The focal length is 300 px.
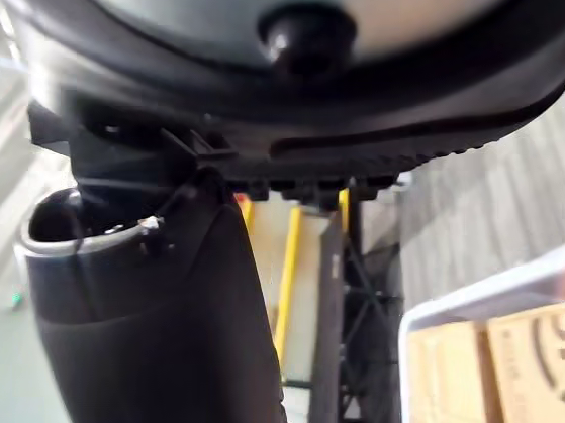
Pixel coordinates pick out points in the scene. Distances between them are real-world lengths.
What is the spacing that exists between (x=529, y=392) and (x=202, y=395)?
300 millimetres

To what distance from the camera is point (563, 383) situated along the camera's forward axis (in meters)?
0.216

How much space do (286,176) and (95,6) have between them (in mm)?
49

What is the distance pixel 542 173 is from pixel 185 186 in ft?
3.553

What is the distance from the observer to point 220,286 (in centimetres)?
6.3

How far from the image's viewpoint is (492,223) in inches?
38.82

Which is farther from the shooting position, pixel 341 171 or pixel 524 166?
pixel 524 166

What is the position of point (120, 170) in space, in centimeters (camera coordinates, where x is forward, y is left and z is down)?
(6.1, 3.3, -0.8)

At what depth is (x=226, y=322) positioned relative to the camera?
6.4cm

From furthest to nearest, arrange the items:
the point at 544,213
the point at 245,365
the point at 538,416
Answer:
the point at 544,213
the point at 538,416
the point at 245,365

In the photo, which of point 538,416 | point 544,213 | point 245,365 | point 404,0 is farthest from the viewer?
point 544,213

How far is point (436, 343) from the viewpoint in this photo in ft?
1.141

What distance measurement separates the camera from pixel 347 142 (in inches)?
2.52

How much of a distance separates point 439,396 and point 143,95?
0.402 metres

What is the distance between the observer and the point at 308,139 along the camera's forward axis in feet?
0.204

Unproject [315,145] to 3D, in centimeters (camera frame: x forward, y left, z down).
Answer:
(6.5, -0.7, -1.4)

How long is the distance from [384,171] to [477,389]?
0.314 m

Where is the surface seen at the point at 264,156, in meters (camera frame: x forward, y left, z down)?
(0.068, 0.004, -0.012)

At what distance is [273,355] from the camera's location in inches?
3.27

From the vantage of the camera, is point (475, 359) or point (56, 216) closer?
point (56, 216)

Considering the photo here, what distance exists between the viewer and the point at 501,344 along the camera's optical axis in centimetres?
27.5

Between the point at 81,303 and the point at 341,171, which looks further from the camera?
the point at 341,171
